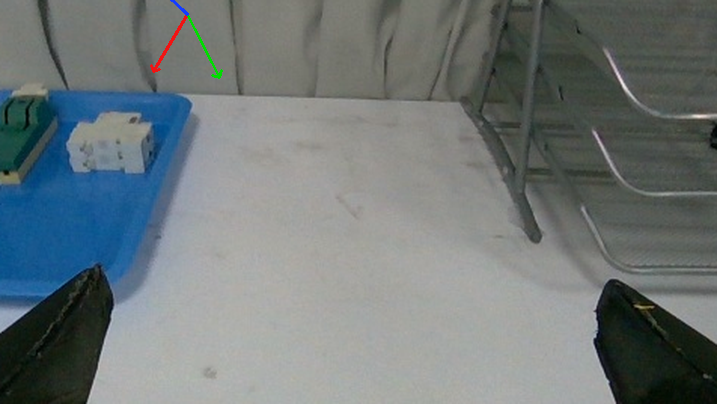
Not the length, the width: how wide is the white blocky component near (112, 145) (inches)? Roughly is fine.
3 in

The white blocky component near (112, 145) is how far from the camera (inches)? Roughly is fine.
24 in

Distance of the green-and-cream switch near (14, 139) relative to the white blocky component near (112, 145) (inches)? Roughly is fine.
4 in

